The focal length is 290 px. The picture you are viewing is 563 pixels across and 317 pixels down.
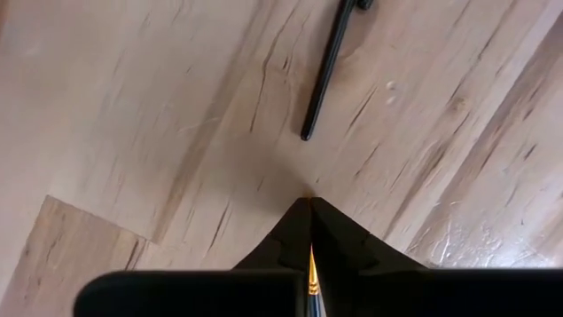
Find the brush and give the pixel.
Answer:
(309, 264)

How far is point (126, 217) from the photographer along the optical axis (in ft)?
0.337

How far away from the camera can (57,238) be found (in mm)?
103

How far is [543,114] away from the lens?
101 mm

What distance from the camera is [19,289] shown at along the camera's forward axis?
0.106 meters

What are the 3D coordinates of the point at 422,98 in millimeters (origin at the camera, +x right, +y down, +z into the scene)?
(49, -21, 98)

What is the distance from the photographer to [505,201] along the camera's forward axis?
0.108 meters

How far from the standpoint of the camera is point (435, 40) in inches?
3.73

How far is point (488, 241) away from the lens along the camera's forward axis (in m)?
0.111

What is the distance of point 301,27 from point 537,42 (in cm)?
8.2

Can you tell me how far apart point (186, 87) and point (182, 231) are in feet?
0.167

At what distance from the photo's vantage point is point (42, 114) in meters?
0.094

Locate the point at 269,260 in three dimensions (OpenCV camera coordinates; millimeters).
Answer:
(-3, 21, 60)

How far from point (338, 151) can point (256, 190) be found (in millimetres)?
32

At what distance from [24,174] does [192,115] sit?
0.201 ft
